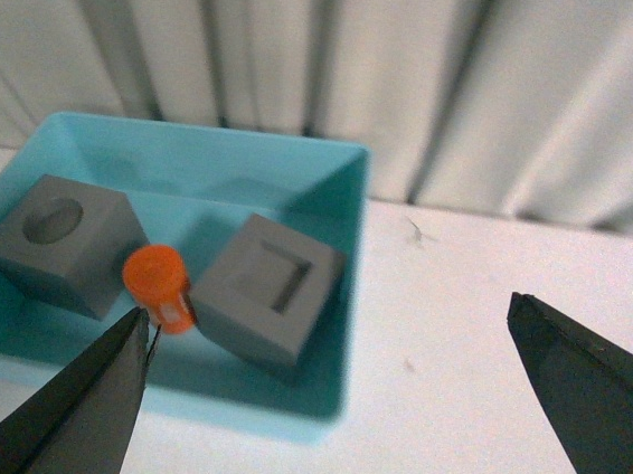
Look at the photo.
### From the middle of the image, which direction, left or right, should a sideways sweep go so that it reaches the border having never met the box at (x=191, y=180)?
right

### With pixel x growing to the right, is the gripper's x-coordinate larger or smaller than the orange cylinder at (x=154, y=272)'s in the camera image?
larger

